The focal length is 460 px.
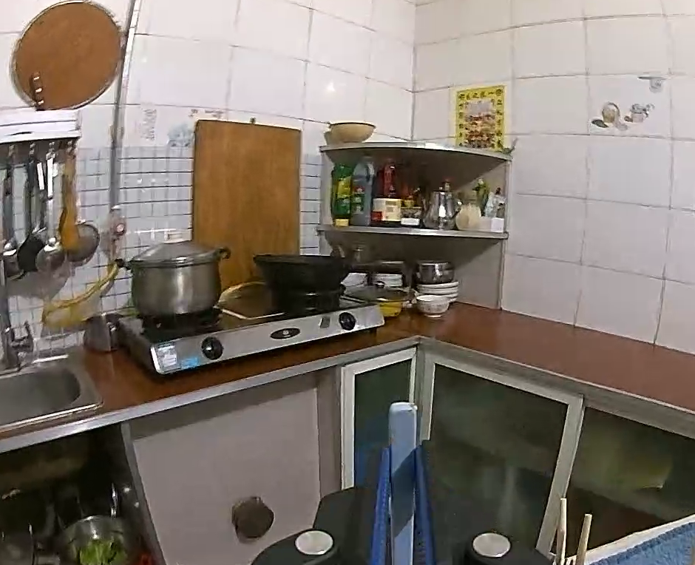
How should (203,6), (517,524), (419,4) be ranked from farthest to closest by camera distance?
(419,4) → (203,6) → (517,524)

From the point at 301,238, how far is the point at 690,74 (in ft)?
5.223

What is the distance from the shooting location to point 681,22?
43.90 inches

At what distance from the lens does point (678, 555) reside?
382mm

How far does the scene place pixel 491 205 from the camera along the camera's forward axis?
1719 millimetres

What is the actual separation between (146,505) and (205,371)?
35.0 cm

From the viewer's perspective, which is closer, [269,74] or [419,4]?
[269,74]

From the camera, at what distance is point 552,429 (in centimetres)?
107.5

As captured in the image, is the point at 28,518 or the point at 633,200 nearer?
the point at 28,518

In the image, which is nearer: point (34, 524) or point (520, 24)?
point (34, 524)

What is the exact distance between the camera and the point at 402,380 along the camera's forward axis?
1.394 m

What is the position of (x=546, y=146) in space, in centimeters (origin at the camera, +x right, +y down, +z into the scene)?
(74.9, -54.9, 160.7)

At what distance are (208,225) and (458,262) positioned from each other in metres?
1.068

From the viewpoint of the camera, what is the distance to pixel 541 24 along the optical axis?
60.82 inches

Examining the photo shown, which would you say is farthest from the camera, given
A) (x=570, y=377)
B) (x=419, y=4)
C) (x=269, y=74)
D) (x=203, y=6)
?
(x=419, y=4)

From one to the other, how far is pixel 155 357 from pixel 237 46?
1152 mm

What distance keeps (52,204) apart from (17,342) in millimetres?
386

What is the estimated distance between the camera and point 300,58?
5.452 ft

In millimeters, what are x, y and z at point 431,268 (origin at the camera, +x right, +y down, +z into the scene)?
(345, -60, 1873)

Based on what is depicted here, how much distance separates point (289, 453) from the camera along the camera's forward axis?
1.204 meters

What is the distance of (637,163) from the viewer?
1.338 m

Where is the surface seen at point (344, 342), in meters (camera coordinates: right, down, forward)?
(-0.010, 0.168, 1.296)

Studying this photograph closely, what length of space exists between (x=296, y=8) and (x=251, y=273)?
42.37 inches
